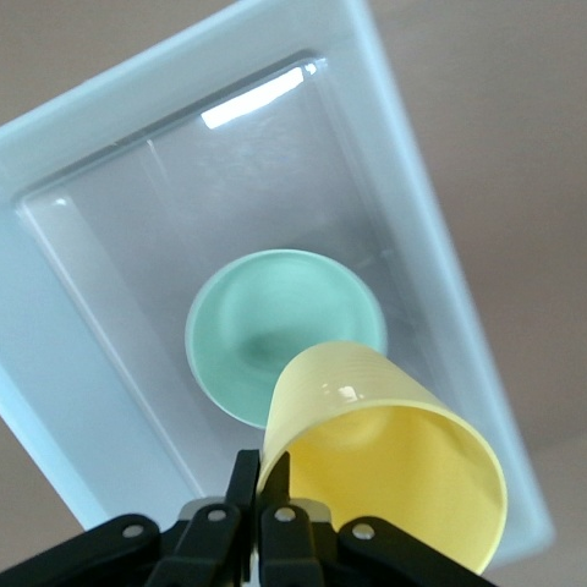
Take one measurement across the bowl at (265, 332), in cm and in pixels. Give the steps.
Real size ≈ 12.7 cm
Opposite edges: (196, 378), (356, 276)
Size in the image = √((356 − 196)² + (378 − 276)²) = 190 px
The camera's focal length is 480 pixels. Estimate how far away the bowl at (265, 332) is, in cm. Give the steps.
Distance = focal length × real size / size in the image = 480 × 12.7 / 190 = 32.1 cm
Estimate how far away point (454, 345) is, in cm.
29.4
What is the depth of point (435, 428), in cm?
19.3
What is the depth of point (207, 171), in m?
0.30
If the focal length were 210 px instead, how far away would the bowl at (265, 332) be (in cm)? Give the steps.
Distance = focal length × real size / size in the image = 210 × 12.7 / 190 = 14.0 cm
